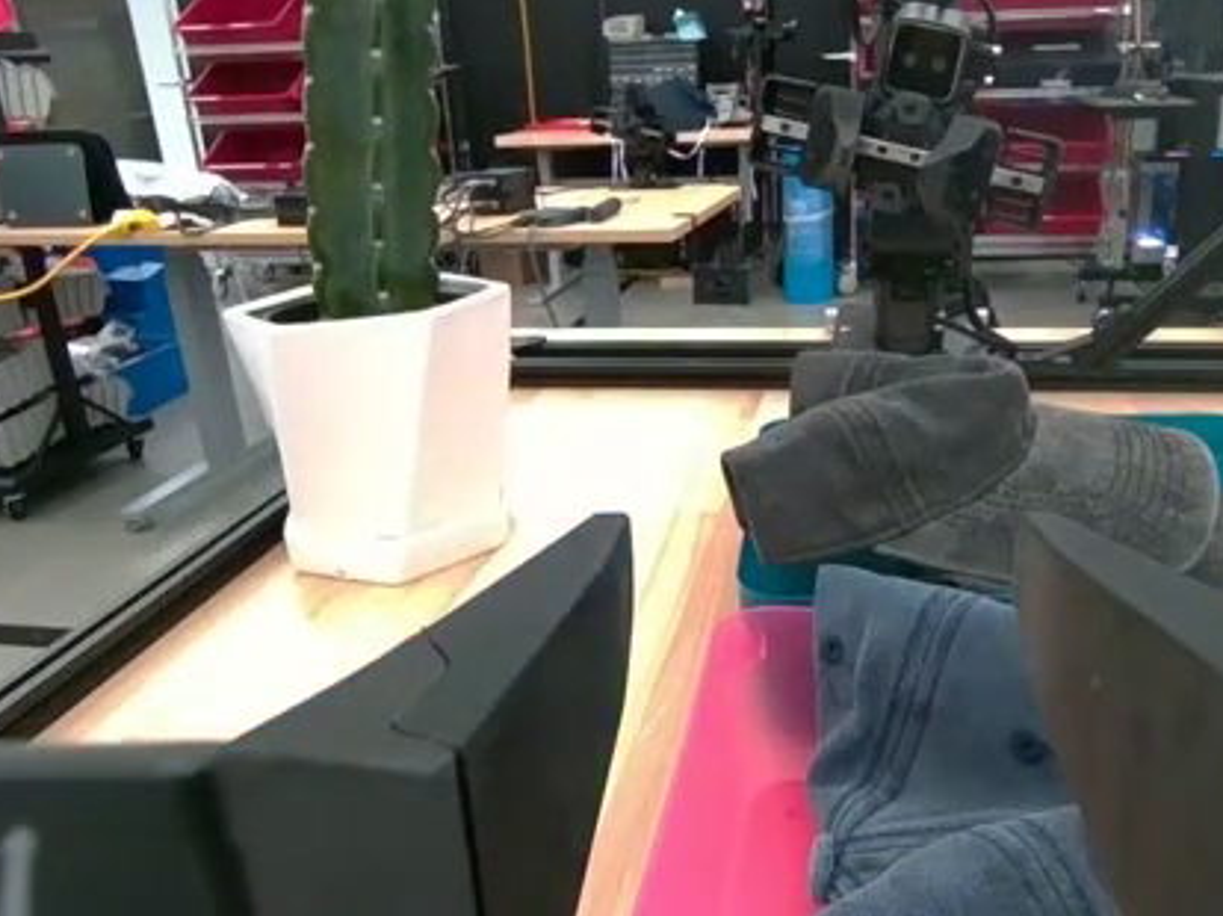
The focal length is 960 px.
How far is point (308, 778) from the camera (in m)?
0.04
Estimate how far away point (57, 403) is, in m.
2.58
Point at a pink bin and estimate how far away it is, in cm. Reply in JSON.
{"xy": [725, 873], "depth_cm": 31.8}
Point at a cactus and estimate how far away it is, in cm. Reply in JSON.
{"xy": [370, 48], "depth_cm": 45.3}
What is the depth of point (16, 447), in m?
2.44
